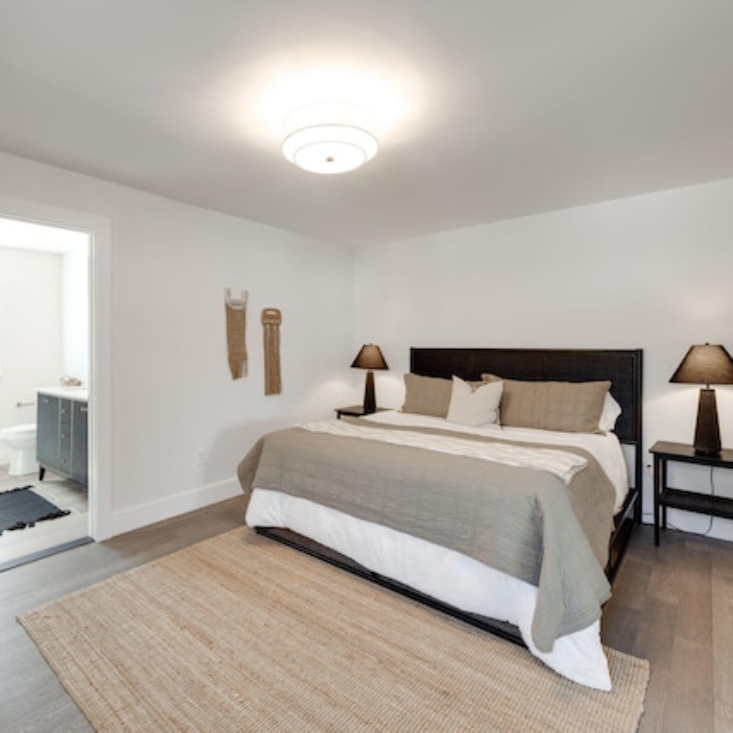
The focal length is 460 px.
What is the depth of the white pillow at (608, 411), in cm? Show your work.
Edges: (610, 392), (600, 431)
Physical size ≈ 29.7 cm
Size in the image = √((610 − 600)² + (431 − 392)²) = 40 px
Depth = focal length × physical size ÷ size in the image = 460 × 29.7 ÷ 40 = 341.6 cm
